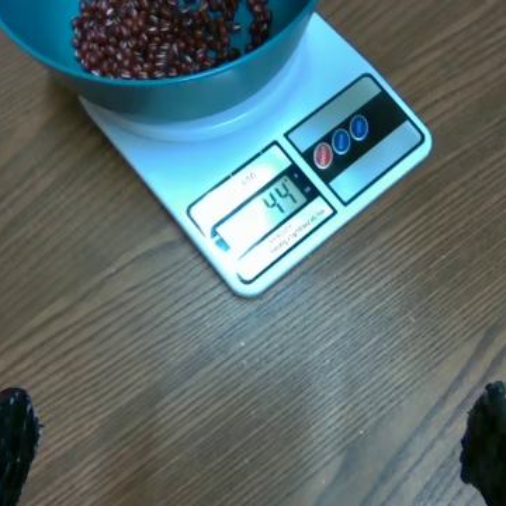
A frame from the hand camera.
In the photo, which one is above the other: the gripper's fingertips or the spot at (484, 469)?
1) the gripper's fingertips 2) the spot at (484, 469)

1

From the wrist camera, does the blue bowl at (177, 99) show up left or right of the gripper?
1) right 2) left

2

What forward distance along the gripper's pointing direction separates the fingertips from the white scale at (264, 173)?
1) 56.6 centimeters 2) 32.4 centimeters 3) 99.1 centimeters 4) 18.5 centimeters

4

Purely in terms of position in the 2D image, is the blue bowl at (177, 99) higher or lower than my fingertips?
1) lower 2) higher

2

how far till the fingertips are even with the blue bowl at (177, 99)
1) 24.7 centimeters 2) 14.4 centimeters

2

